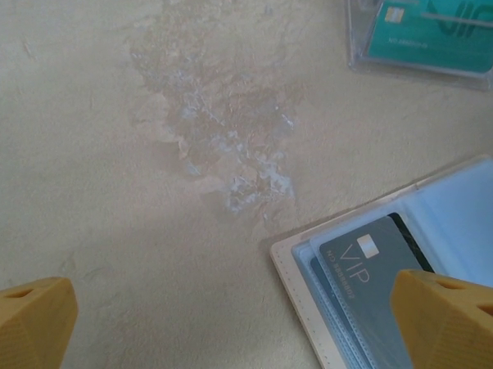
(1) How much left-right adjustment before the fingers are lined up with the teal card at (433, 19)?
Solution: right by 13.5 centimetres
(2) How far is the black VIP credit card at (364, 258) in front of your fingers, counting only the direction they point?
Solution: 6.0 centimetres
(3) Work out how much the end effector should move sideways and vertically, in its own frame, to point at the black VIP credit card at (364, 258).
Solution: right by 7.0 centimetres and down by 4.2 centimetres
